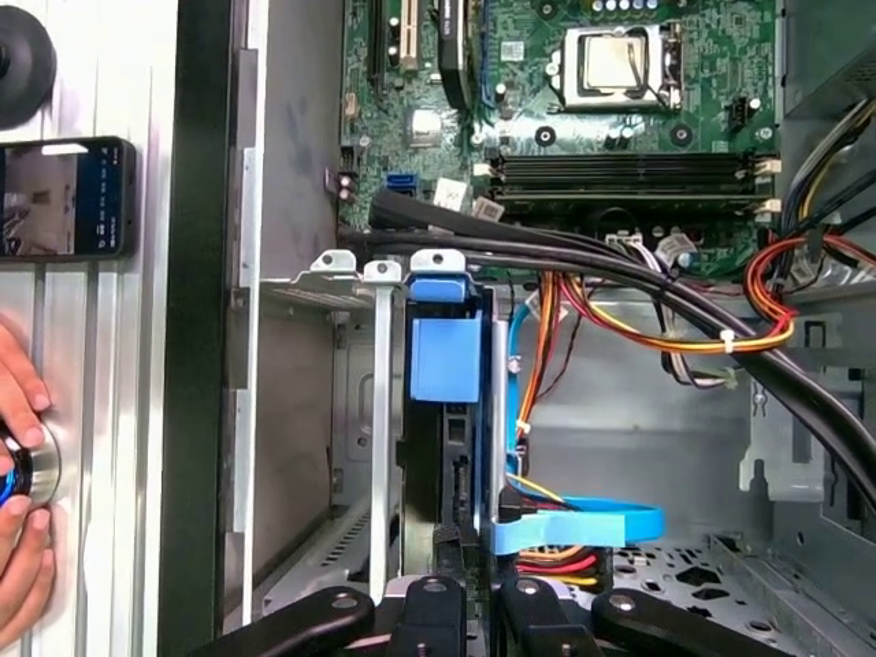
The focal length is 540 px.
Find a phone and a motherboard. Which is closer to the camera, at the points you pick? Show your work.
Phone: at (69, 197), depth ≈ 34.6 cm
Motherboard: at (597, 117), depth ≈ 30.3 cm
Depths: 30.3 < 34.6
Closer to the camera: motherboard
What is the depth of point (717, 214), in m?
0.29
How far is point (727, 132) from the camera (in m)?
0.30
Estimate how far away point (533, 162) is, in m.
0.30
